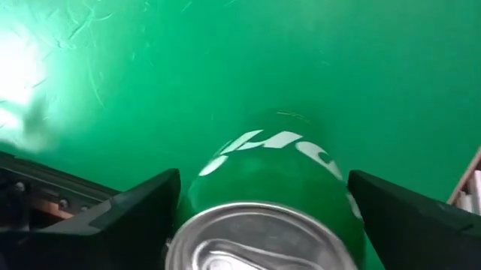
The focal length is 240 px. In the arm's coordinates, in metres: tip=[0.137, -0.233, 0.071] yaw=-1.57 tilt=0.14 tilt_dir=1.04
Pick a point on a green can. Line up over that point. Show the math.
Green can: pixel (262, 162)
Going straight down, the gripper lands at: (265, 179)
Gap right in the picture ≈ 0.000 m
Gap up in the picture ≈ 0.023 m
Picture right, in the arm's axes = (cos(yaw), sin(yaw)) = (cos(-1.57), sin(-1.57)) = (0.001, -1.000)
Picture up, in the arm's axes = (-sin(yaw), cos(yaw)) = (1.000, 0.001)
Move = gap right × picture right + gap up × picture up = 0.000 × (0.001, -1.000) + 0.023 × (1.000, 0.001) = (0.023, 0.000) m
Goal = tip + move = (0.137, -0.233) + (0.023, 0.000) = (0.160, -0.233) m
Distance to move = √(0.023² + 0.000²) = 0.023 m
Lined up already (within 0.02 m)? 0.023 ≥ 0.02, so no
